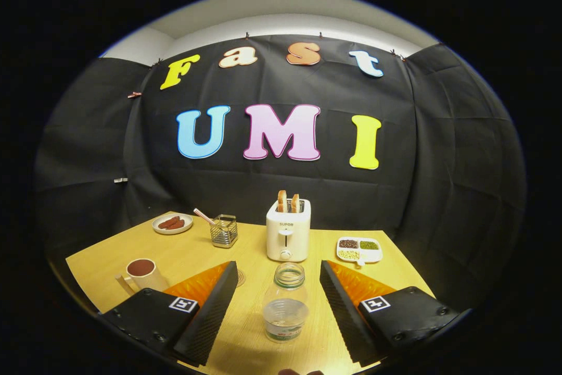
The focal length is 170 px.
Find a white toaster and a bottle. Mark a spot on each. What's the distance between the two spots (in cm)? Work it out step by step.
White toaster: pixel (287, 224), depth ≈ 42.7 cm
Bottle: pixel (284, 300), depth ≈ 16.8 cm
Difference across the image ≈ 5.9 cm
Depth difference = 42.7 − 16.8 = 25.9 cm
Total distance = √(difference across the image² + depth difference²) = √(5.9² + 25.9²) = 26.6 cm
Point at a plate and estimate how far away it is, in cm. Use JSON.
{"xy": [185, 216], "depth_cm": 72.6}
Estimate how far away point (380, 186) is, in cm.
73.3
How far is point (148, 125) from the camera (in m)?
0.785
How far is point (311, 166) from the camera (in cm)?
74.4
